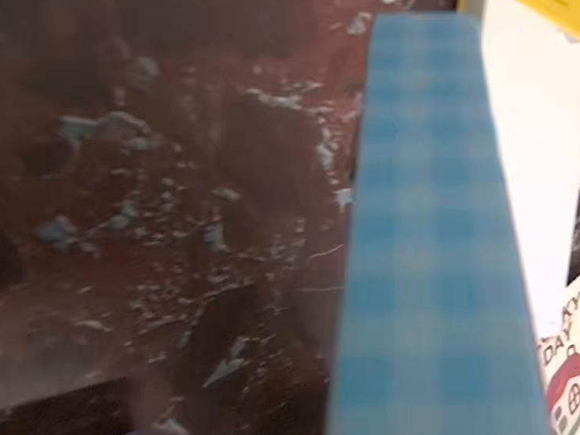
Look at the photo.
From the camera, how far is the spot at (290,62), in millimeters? 156 millimeters
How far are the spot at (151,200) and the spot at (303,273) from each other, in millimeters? 51 millimeters
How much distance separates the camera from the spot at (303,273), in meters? 0.167 meters
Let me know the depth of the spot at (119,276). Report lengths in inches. 5.4 inches
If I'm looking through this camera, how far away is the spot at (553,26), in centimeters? 20.0 centimeters
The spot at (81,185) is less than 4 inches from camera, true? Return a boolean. False
